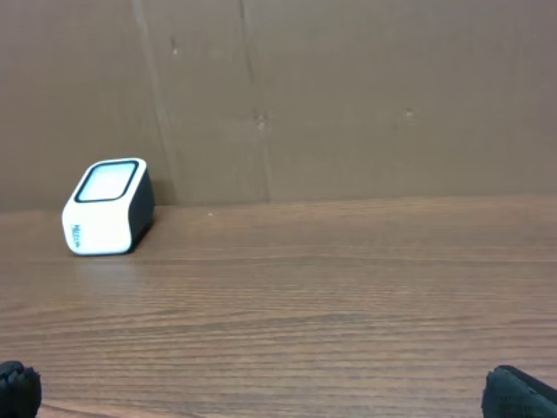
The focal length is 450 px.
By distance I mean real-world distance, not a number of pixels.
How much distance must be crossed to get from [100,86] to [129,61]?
6.4 centimetres

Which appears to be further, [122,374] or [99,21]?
[99,21]

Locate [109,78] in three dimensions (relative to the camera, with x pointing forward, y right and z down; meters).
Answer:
(0.637, -0.241, -0.185)

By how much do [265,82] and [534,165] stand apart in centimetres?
35.4

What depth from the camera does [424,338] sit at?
36.5 cm

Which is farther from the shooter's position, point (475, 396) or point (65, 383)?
point (65, 383)

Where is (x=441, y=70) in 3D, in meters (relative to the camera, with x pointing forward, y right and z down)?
(0.543, 0.193, -0.165)

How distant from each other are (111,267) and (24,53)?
0.36 metres

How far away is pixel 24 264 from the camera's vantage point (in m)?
0.57

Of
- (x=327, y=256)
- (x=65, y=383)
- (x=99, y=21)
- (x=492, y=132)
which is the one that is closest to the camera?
(x=65, y=383)

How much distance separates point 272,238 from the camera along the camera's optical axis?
0.56 metres

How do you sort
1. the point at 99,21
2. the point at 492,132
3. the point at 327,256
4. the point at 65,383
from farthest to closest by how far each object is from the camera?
the point at 99,21 → the point at 492,132 → the point at 327,256 → the point at 65,383

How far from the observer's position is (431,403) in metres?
0.31

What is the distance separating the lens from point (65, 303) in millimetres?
473

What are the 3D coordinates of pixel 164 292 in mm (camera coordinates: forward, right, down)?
(474, -121, 89)

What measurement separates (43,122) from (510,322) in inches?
26.93

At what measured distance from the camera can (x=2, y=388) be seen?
0.266 ft

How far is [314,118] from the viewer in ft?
1.97

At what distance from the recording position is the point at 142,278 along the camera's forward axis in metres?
0.50

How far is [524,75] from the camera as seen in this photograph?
1.726ft

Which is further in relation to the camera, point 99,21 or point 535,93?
point 99,21

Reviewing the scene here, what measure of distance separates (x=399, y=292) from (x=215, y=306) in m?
0.18

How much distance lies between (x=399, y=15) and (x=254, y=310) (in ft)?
1.22
